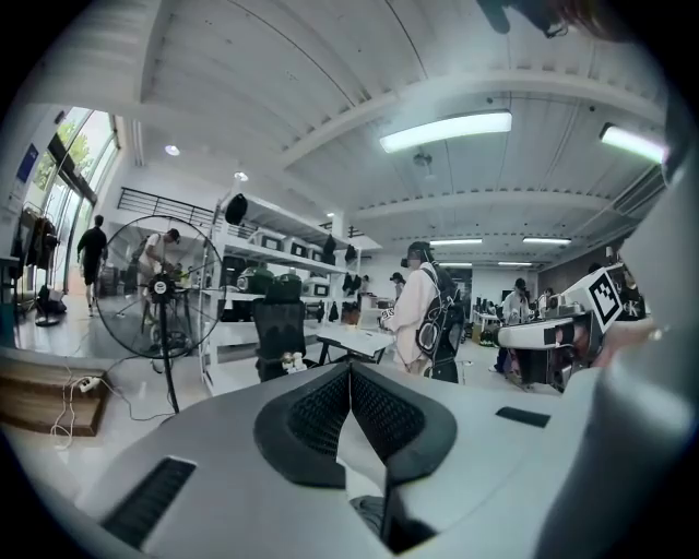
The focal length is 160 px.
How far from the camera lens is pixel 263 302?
1.291 m

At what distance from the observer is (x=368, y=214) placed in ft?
10.670

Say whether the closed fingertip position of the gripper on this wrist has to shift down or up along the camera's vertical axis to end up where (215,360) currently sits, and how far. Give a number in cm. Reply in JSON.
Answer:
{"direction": "down", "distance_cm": 57.6}

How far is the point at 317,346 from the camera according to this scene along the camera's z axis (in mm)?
2608

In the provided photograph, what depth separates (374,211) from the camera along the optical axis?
10.449ft

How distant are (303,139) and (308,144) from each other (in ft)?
0.645

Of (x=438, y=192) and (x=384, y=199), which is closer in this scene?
(x=438, y=192)

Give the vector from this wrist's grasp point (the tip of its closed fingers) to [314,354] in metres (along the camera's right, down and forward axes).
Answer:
(-0.536, 1.075, 2.216)

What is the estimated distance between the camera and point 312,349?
2476 millimetres

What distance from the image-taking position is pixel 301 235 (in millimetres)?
2147

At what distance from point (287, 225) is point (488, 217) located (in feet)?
12.575

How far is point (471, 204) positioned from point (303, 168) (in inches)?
109.13

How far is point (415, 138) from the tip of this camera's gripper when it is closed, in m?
1.761

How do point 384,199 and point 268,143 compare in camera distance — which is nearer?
point 268,143

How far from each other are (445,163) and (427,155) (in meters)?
0.735

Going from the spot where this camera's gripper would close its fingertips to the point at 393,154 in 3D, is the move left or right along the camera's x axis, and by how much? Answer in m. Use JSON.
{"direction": "right", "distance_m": 0.566}

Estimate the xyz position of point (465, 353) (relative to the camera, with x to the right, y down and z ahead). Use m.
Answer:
(2.495, 1.579, 2.918)

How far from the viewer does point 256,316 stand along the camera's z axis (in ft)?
3.953

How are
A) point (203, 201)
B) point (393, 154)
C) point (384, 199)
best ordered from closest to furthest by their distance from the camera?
1. point (393, 154)
2. point (384, 199)
3. point (203, 201)

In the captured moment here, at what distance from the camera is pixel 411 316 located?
1.014 metres

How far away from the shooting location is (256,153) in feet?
5.401

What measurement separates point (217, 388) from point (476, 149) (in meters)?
3.581

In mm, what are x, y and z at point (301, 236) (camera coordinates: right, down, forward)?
(-655, -603, 2203)

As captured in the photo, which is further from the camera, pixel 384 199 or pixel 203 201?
pixel 203 201

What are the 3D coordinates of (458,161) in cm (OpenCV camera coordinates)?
(142.5, -155.4, 164.1)

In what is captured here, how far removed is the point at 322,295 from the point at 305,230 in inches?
33.40

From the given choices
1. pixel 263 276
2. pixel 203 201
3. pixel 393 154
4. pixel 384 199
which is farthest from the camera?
pixel 203 201
